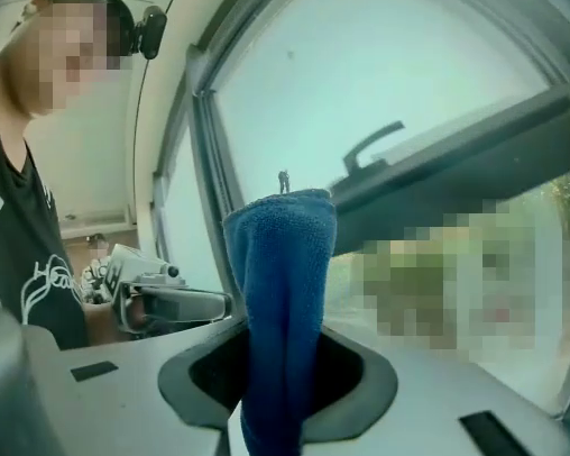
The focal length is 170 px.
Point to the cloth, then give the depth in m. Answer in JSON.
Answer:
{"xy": [281, 322], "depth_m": 0.074}

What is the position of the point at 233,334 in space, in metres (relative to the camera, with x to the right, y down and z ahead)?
(-0.025, 0.051, 0.071)

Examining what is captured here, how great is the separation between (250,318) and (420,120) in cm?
37.4

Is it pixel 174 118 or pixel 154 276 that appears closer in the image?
pixel 154 276

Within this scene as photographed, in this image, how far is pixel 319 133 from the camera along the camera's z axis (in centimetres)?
37.3

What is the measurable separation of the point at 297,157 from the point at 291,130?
8.3 cm

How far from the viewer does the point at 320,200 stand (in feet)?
0.301

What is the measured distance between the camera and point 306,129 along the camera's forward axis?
394mm

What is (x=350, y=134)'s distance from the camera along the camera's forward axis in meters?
0.321

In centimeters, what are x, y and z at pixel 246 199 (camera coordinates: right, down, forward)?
(-13.6, -10.1, 58.3)

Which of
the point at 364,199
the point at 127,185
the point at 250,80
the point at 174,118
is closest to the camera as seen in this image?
the point at 364,199

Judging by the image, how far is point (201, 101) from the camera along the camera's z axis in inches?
25.00

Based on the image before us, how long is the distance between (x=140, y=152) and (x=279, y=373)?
2485mm

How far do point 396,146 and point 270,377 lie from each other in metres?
0.361

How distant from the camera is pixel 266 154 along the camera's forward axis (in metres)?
0.502

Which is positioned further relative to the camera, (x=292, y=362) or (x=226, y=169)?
(x=226, y=169)

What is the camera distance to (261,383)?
0.070 meters

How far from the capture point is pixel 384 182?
0.250m
